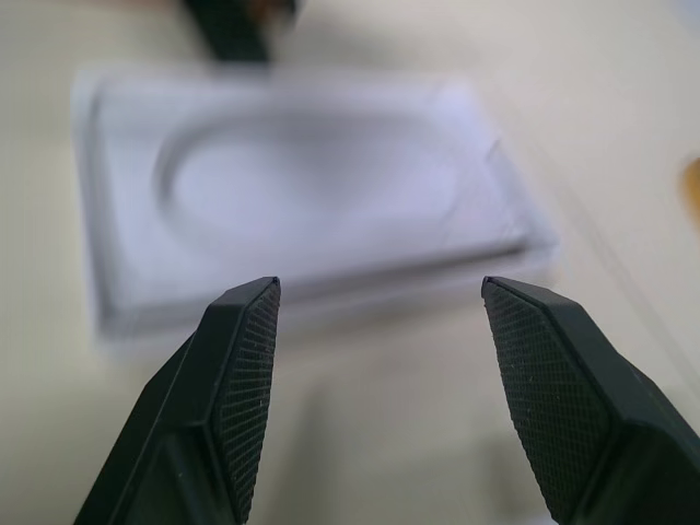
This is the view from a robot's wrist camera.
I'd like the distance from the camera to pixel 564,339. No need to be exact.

0.07 meters.

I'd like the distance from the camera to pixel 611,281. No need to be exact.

0.23 meters.

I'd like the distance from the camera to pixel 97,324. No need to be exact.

0.13 meters.

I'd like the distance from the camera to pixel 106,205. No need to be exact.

0.16 meters.

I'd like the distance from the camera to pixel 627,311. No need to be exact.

0.22 meters.

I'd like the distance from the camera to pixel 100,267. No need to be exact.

0.14 meters.

